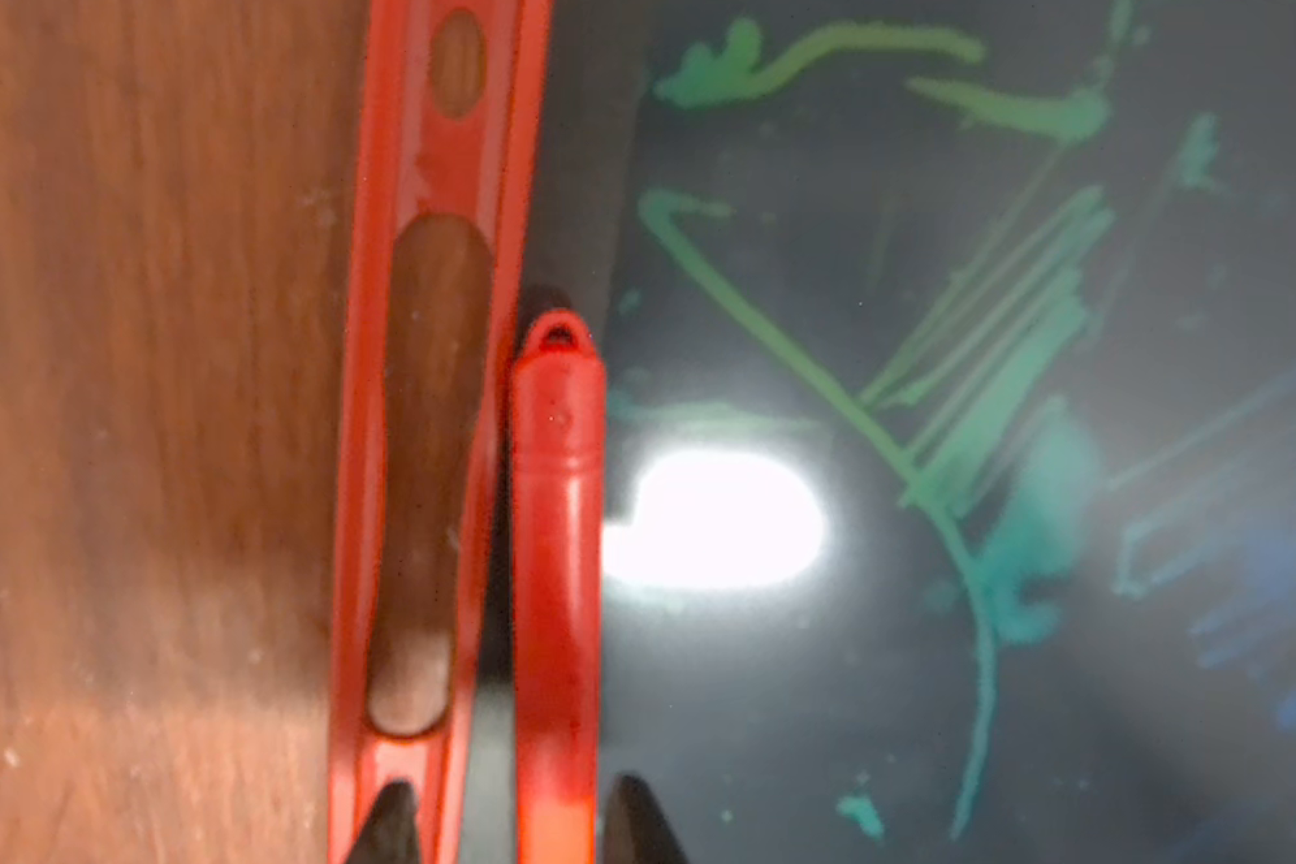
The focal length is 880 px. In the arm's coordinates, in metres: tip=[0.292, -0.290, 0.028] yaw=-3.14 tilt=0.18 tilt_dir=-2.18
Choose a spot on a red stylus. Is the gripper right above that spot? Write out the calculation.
Red stylus: at (554, 586)
Spot straight below the gripper: (522, 801)
Offset right in the image ≈ 0.003 m
Offset up in the image ≈ 0.026 m
Image right, in the arm's axes = (cos(yaw), sin(yaw)) = (cos(-3.14), sin(-3.14)) = (-1.000, -0.002)
Image up, in the arm's axes = (-sin(yaw), cos(yaw)) = (0.002, -1.000)
Move = offset right * image right + offset up * image up = 0.003 * (-1.000, -0.002) + 0.026 * (0.002, -1.000) = (-0.003, -0.026) m
Target = tip + move = (0.292, -0.290) + (-0.003, -0.026) = (0.289, -0.316) m
Distance to move = sqrt((-0.003)^2 + (-0.026)^2) = 0.026 m
Lined up (within 0.02 m)? 0.026 >= 0.02, so no
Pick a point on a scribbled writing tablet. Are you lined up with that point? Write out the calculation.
Scribbled writing tablet: at (1182, 452)
Spot straight below the gripper: (522, 801)
Offset right in the image ≈ 0.076 m
Offset up in the image ≈ 0.032 m
Image right, in the arm's axes = (cos(yaw), sin(yaw)) = (cos(-3.14), sin(-3.14)) = (-1.000, -0.002)
Image up, in the arm's axes = (-sin(yaw), cos(yaw)) = (0.002, -1.000)
Move = offset right * image right + offset up * image up = 0.076 * (-1.000, -0.002) + 0.032 * (0.002, -1.000) = (-0.076, -0.032) m
Target = tip + move = (0.292, -0.290) + (-0.076, -0.032) = (0.216, -0.322) m
Distance to move = sqrt((-0.076)^2 + (-0.032)^2) = 0.082 m
Lined up (within 0.02 m)? 0.082 >= 0.02, so no
